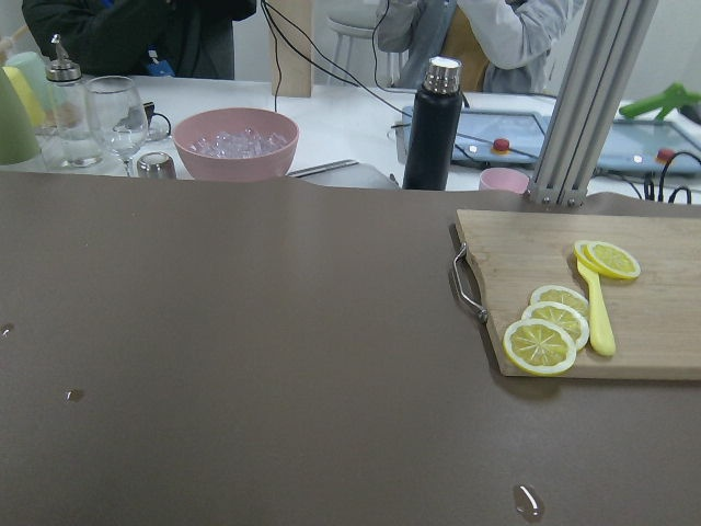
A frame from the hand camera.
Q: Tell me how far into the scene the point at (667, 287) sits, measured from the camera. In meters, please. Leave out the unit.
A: 0.467
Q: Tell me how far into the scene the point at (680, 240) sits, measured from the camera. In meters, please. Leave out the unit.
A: 0.518
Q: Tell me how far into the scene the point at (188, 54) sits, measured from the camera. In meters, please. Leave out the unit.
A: 1.131
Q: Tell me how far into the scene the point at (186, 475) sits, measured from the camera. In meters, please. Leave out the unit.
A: 0.357
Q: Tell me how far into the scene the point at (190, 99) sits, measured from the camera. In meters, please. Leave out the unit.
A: 1.017
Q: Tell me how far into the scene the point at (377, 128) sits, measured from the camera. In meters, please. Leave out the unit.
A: 0.942
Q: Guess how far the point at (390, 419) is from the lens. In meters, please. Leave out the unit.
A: 0.390
